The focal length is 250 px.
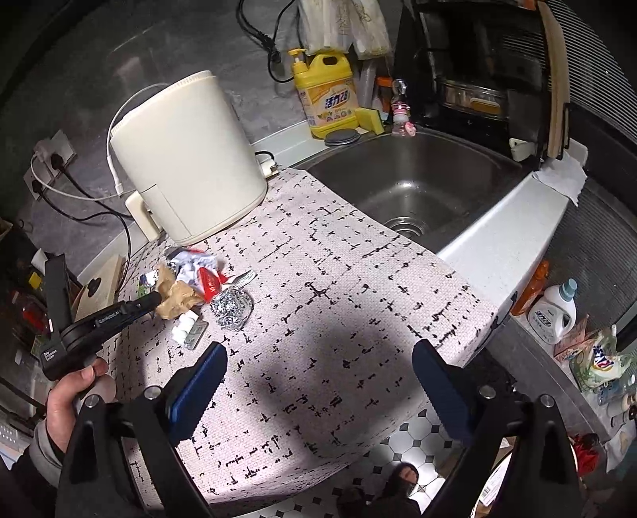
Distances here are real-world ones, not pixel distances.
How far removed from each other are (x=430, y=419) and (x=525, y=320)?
1.854 feet

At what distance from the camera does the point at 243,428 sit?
0.571 ft

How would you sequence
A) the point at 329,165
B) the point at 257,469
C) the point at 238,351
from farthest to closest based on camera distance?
1. the point at 329,165
2. the point at 238,351
3. the point at 257,469

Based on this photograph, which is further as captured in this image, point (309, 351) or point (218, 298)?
point (218, 298)

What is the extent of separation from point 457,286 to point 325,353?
14.2cm

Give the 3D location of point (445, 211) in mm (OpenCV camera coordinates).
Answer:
(290, -111, 503)

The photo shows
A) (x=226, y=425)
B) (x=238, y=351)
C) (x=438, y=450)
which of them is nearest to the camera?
(x=226, y=425)

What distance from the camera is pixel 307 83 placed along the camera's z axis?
45.2 cm

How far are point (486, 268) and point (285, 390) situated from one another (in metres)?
0.234

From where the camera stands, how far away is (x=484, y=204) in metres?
0.274

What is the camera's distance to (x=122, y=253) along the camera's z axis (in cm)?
48.0

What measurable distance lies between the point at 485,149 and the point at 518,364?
84.7 centimetres

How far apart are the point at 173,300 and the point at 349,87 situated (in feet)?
1.909

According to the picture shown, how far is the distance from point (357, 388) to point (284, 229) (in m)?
0.233

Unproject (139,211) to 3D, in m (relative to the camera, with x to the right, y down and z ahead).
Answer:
(-0.343, -0.097, 0.372)

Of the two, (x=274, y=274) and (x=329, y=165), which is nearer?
(x=274, y=274)

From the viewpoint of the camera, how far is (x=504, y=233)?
23.6 centimetres

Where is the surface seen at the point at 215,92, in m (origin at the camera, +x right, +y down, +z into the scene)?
(-0.147, -0.243, 0.271)

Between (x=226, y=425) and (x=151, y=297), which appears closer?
(x=226, y=425)

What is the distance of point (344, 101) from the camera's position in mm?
506

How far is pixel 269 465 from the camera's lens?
145mm

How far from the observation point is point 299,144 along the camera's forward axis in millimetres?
580

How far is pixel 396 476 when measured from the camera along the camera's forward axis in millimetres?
635
